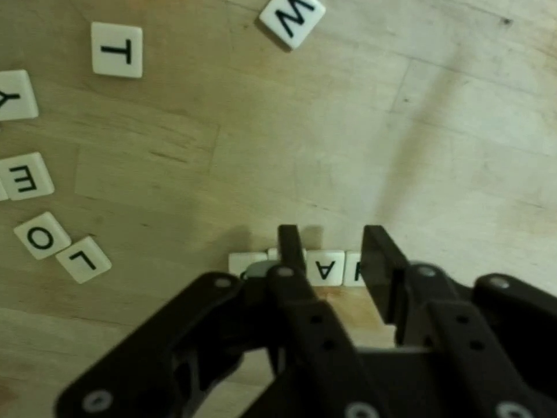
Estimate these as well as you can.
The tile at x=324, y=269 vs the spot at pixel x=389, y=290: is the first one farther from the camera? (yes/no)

yes

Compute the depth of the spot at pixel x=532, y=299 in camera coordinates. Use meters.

0.115 meters from the camera.

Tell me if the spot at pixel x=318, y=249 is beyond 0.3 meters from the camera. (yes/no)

no

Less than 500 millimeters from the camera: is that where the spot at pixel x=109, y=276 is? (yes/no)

yes

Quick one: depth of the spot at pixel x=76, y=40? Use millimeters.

161 millimeters, roughly.

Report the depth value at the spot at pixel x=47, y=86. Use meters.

It's roughly 0.167 meters from the lens.

